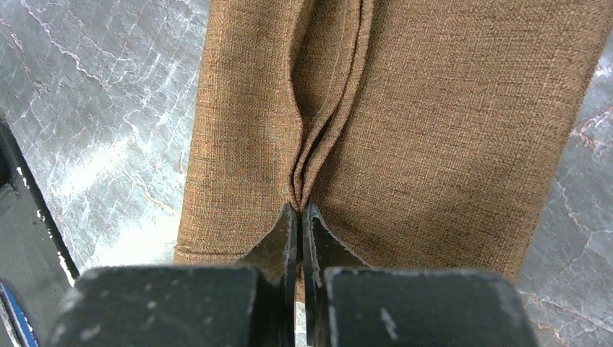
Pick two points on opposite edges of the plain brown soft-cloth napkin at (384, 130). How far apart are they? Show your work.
Physical size ~ 15.0 cm
Edges: (195, 121), (565, 140)
Apparent size = sqrt((565 - 195)**2 + (140 - 121)**2) = 370 px
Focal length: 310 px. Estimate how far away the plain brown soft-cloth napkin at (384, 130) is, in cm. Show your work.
Depth = focal length * physical size / apparent size = 310 * 15.0 / 370 = 12.6 cm
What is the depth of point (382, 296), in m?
0.032
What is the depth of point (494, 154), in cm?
11.7
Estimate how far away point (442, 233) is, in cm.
12.5
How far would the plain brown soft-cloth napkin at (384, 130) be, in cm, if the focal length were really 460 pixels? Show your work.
Depth = focal length * physical size / apparent size = 460 * 15.0 / 370 = 18.6 cm
